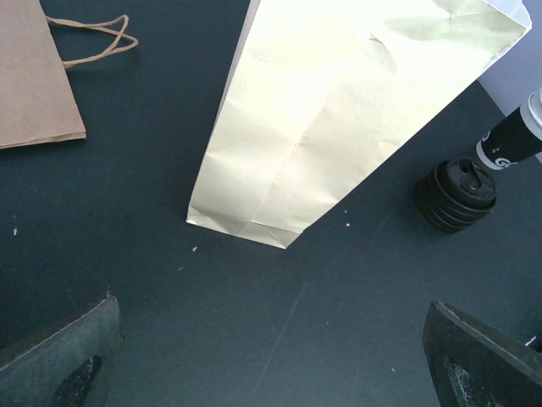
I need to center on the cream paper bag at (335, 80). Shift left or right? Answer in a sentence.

To reach the cream paper bag at (335, 80), the hand has to go right.

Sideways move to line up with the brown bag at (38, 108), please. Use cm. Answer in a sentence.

The side-to-side move that centers the gripper on the brown bag at (38, 108) is 22.9 centimetres to the left.

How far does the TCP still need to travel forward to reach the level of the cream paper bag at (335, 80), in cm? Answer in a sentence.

In the gripper's forward direction, the gap from the tips to the cream paper bag at (335, 80) measures 11.7 centimetres.

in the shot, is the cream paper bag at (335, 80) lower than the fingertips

No.

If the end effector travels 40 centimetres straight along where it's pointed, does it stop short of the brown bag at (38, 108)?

No.

